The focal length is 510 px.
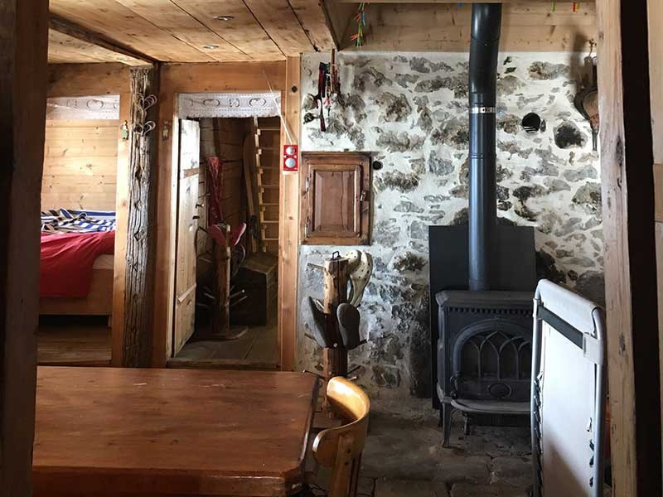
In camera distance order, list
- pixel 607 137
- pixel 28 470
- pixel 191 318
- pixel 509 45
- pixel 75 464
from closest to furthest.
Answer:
1. pixel 28 470
2. pixel 607 137
3. pixel 75 464
4. pixel 509 45
5. pixel 191 318

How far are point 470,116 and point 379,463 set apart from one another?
2.15 m

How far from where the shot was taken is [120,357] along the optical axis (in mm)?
3689

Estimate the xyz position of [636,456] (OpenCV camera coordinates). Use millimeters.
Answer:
(521, 355, 877)

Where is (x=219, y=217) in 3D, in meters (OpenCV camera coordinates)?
(-1.17, -0.32, 5.35)

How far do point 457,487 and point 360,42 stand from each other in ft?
9.11

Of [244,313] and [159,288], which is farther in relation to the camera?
[244,313]

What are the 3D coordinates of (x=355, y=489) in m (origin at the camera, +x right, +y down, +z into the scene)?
(0.06, 0.64, 1.36)

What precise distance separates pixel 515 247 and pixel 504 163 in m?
0.58

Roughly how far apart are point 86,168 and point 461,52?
464cm

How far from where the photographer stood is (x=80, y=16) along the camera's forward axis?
9.21ft

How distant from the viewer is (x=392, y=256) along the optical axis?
3566 mm

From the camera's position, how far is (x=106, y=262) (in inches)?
175

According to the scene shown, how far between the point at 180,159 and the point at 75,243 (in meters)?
1.34

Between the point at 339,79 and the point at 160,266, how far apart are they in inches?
73.6

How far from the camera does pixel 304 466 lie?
1.31 metres

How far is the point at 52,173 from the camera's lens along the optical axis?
6133mm

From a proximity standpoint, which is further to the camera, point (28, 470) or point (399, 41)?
point (399, 41)

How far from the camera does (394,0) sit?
2578 mm

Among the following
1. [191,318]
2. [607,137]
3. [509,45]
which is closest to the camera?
[607,137]

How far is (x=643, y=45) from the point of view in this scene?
35.9 inches

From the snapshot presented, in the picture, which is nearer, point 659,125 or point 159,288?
point 659,125

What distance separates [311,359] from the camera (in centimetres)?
361
